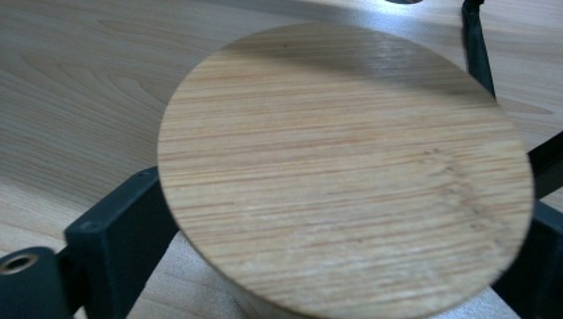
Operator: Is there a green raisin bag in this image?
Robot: No
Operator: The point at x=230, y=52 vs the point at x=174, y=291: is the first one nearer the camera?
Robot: Yes
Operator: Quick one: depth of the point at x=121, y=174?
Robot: 17.0 cm
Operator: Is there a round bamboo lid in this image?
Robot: Yes
